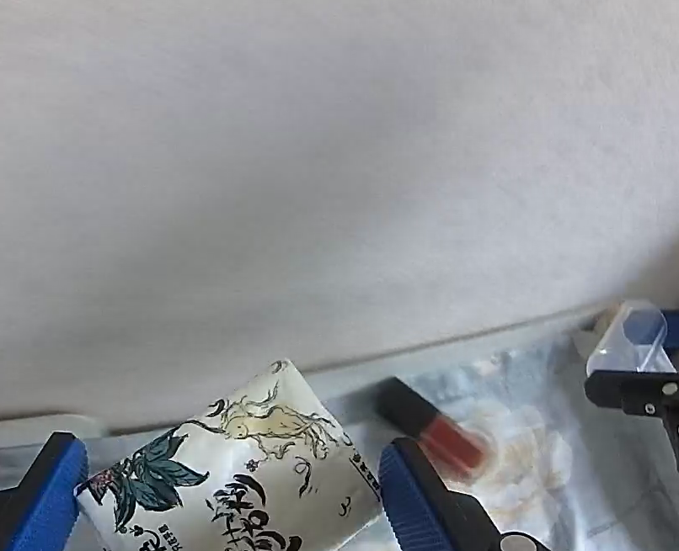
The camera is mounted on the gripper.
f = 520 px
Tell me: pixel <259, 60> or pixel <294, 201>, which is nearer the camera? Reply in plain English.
Pixel <259, 60> is in front.

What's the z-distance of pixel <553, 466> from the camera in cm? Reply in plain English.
Estimated at 32.9 centimetres.

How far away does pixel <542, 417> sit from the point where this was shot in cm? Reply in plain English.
About 35.1 centimetres from the camera.

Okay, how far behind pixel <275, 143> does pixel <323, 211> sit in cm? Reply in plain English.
Close to 3.1 centimetres.

